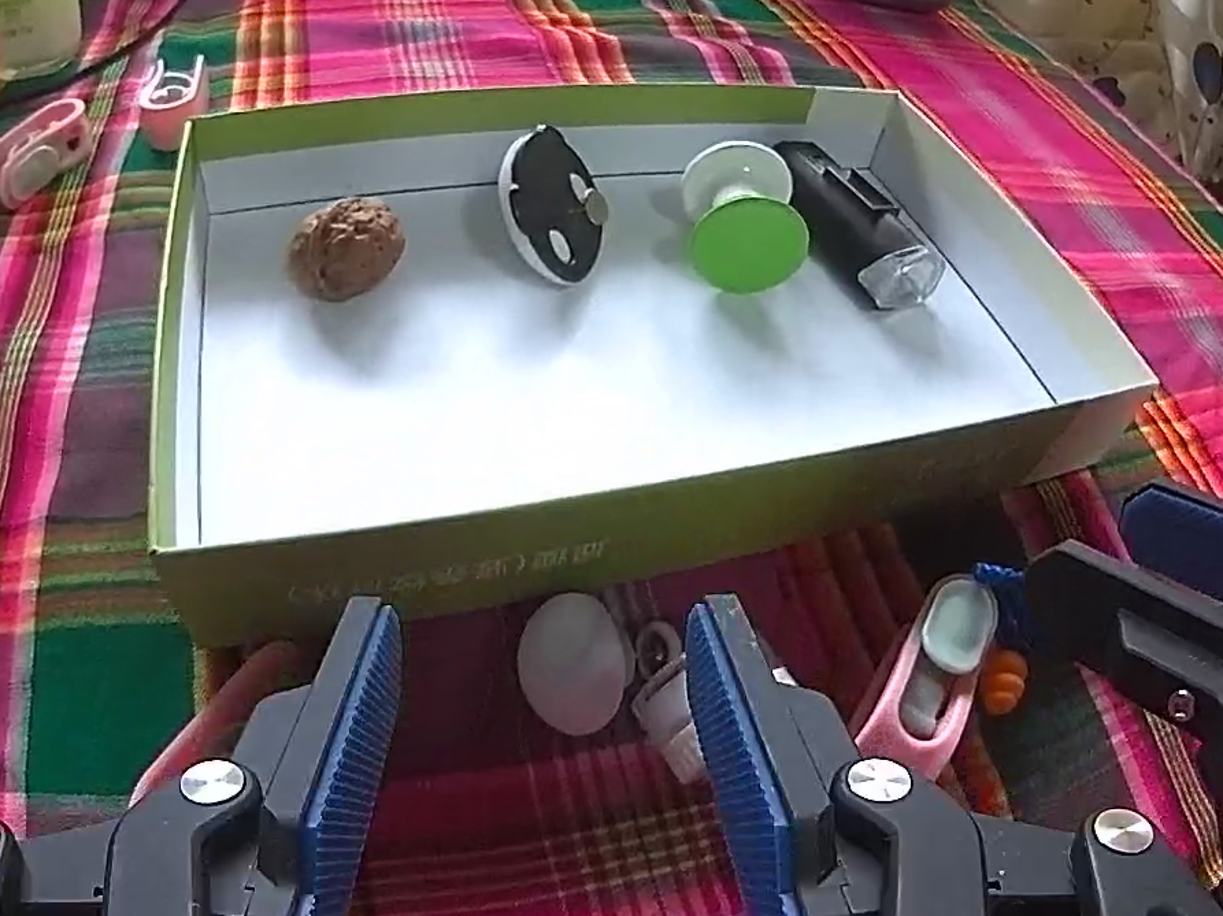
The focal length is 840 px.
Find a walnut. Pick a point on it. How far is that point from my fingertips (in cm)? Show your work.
Where the fingertips would meet: at (539, 624), depth ≈ 13.1 cm
Walnut: at (344, 249), depth ≈ 20.2 cm
Ahead = object depth − fingertip depth = 20.2 − 13.1 = 7.1 cm
Right of the fingertips ≈ -4.8 cm
Down from the fingertips ≈ -7.3 cm
Distance = √(ahead² + right² + down²) = √(7.1² + (-4.8)² + (-7.3)²) = 11.3 cm
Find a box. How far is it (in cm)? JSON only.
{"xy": [611, 537], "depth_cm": 15.4}
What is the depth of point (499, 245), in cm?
23.9
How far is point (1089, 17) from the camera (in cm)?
60.0
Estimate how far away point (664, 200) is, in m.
0.262
